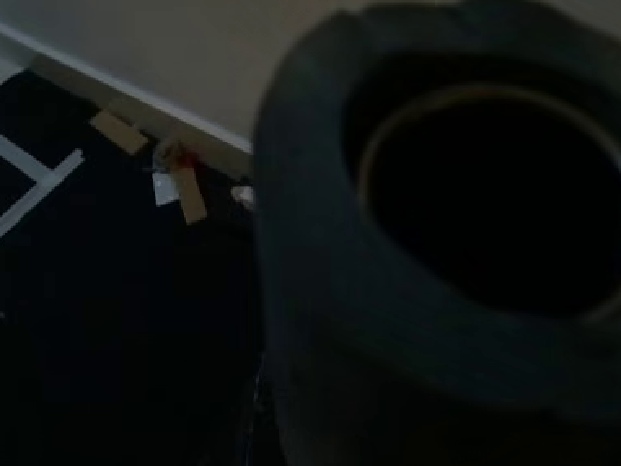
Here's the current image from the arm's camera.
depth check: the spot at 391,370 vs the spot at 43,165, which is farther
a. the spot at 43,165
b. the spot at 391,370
a
